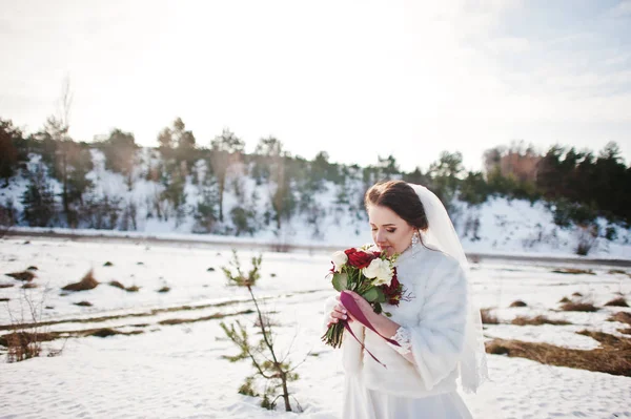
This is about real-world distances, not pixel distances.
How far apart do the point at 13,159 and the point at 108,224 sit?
33.5ft

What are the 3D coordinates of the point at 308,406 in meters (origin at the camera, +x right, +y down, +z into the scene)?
(-0.08, 2.37, 4.24)

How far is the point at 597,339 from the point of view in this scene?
21.8ft

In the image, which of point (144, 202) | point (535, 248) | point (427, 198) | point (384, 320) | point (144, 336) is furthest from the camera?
point (144, 202)

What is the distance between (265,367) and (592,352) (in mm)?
5576

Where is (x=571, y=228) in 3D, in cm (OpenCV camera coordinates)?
(1846, 136, 2550)

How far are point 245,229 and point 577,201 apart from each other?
2665 centimetres

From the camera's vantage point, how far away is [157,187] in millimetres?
29438

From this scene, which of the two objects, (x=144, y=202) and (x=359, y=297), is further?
(x=144, y=202)

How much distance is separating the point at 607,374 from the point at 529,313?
11.6 feet

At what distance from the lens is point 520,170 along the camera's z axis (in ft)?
125

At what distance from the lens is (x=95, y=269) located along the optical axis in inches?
461

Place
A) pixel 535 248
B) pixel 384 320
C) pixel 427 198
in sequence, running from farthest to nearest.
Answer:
pixel 535 248, pixel 427 198, pixel 384 320

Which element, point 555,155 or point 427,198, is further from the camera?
point 555,155

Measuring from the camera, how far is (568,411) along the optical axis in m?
4.13

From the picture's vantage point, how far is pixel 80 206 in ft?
82.5

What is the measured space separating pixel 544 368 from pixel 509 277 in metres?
8.52

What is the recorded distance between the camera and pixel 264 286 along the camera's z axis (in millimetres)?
11797

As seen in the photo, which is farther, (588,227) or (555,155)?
(555,155)

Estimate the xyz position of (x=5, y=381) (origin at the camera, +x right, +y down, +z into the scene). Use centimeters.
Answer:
(-391, 218, 446)

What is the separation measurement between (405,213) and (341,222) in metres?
25.2

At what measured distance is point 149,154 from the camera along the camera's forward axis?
1303 inches

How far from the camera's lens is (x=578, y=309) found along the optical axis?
871cm
